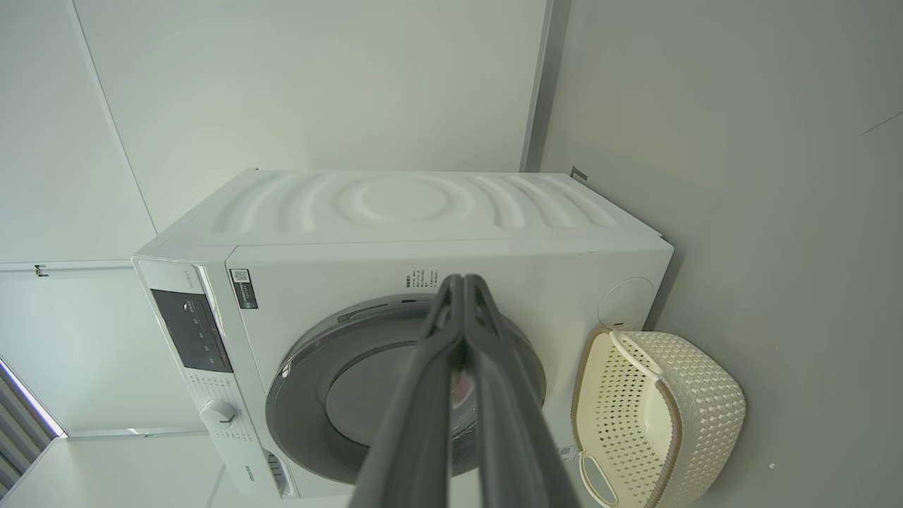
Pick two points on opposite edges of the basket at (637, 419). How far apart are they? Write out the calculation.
Physical span: about 25.7 cm
Opposite edges: (572, 414), (739, 428)
Span in pixels = sqrt((739 - 572)^2 + (428 - 414)^2) = 168 px
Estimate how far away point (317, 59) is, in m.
0.808
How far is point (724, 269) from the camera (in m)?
0.461
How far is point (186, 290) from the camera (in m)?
0.429
